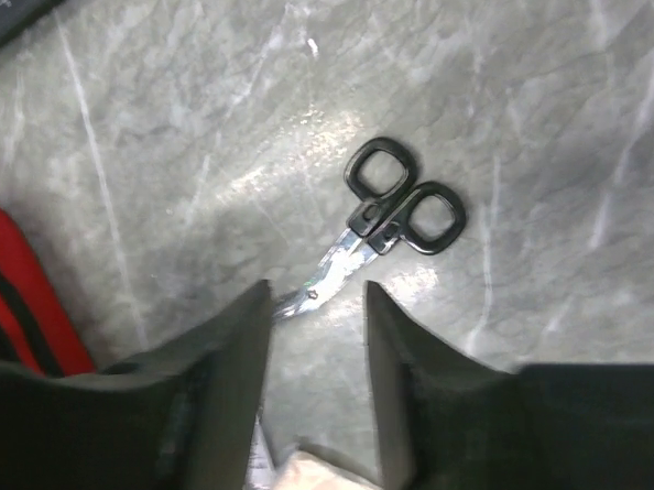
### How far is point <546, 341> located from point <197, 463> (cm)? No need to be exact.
18 cm

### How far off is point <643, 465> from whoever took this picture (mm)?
29 mm

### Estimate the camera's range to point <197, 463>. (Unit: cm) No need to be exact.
7 cm

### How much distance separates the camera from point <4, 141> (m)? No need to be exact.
0.30 m

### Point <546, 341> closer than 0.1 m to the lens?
no

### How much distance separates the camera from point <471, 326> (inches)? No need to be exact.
8 in

